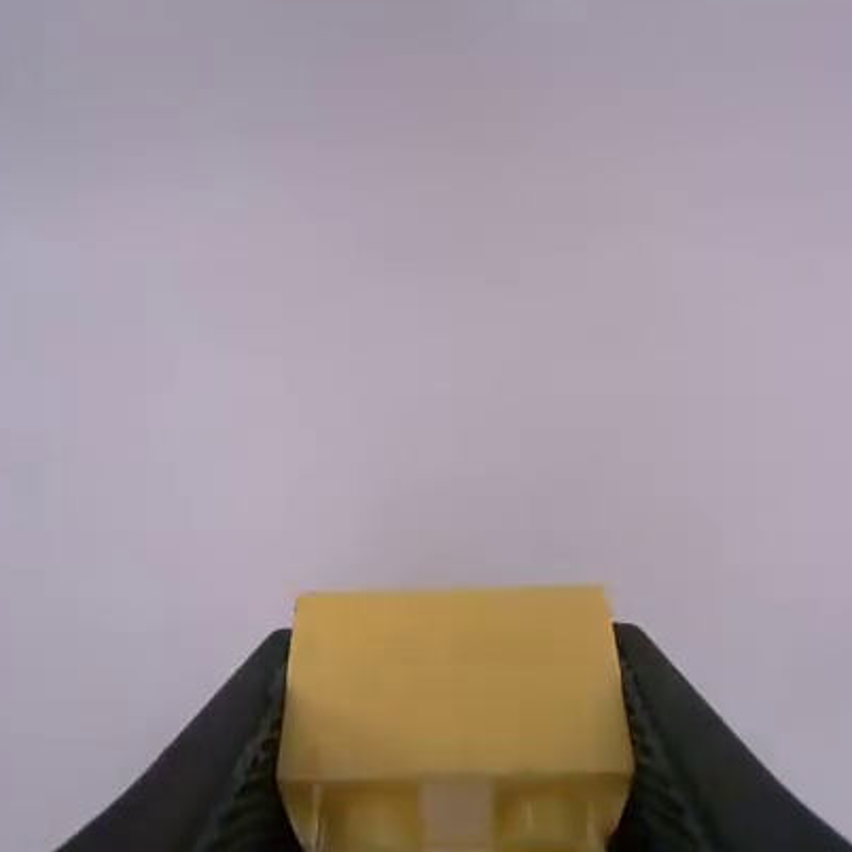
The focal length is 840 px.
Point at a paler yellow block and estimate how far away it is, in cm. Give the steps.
Position in the image: (458, 740)
Edge pixels: (285, 728), (626, 728)
Size in pixels = 626 − 285 = 341 px
Physical size ≈ 3.2 cm
Distance from the camera = focal length × physical size ÷ size in pixels = 840 × 3.2 ÷ 341 = 7.9 cm
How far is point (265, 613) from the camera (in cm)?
23.7
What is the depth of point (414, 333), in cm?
26.1
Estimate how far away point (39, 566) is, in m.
0.236
